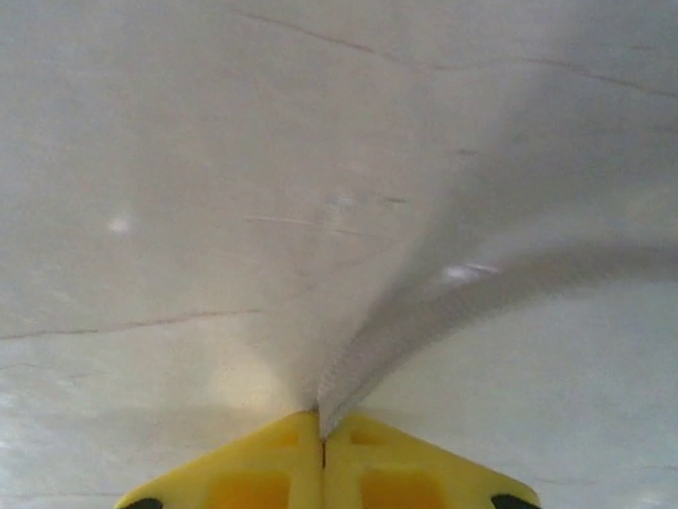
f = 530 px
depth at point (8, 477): 96 mm.
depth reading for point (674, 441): 103 mm.
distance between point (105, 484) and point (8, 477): 17 mm.
